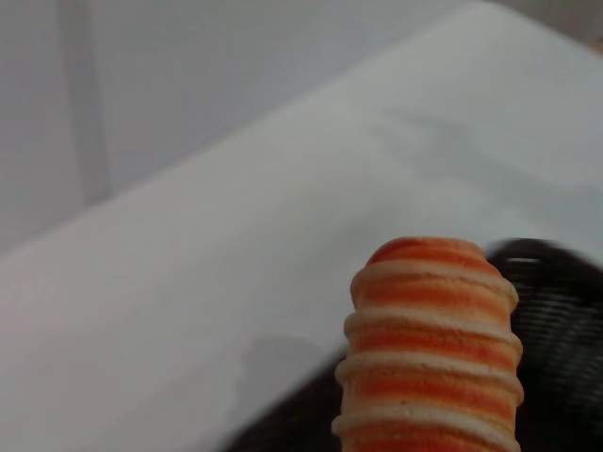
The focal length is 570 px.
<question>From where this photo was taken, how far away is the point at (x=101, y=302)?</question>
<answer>About 432 millimetres.</answer>
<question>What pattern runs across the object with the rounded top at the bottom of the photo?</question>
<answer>It has pale raised ridges running across it, with orange-red bands between them.</answer>
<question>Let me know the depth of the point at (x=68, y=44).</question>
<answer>About 397 millimetres.</answer>
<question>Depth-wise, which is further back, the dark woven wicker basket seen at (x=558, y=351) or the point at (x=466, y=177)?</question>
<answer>The point at (x=466, y=177).</answer>
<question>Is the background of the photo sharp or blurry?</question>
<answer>The background is blurry.</answer>
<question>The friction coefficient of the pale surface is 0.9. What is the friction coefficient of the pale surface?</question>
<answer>The friction coefficient of the pale surface is 0.9.</answer>
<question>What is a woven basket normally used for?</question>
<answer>A woven basket is normally used for holding or carrying things.</answer>
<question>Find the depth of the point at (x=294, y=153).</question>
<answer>About 551 millimetres.</answer>
